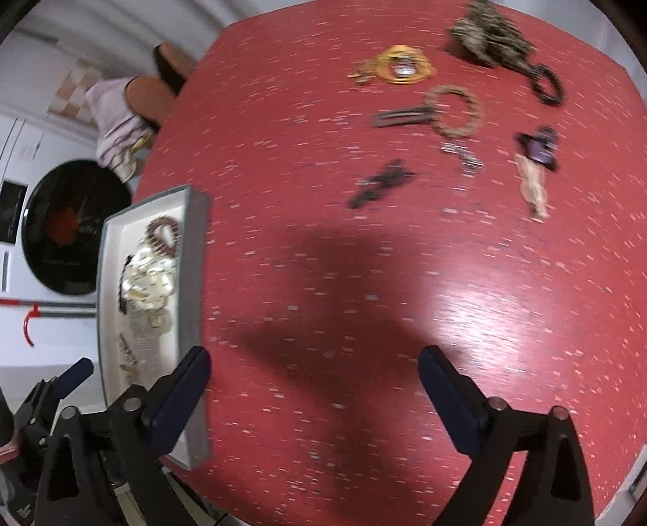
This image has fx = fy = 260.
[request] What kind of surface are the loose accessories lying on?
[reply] A red, speckled tabletop
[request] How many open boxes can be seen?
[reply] One
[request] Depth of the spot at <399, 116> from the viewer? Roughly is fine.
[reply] roughly 0.19 m
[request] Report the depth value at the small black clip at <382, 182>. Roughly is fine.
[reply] roughly 0.19 m
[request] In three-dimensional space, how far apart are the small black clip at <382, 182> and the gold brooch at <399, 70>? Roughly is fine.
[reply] roughly 0.13 m
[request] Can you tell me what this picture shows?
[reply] Black robot grippers reach over a red speckled table with scattered hair accessories and jewelry, beside an open grey-white box holding a few more pieces.
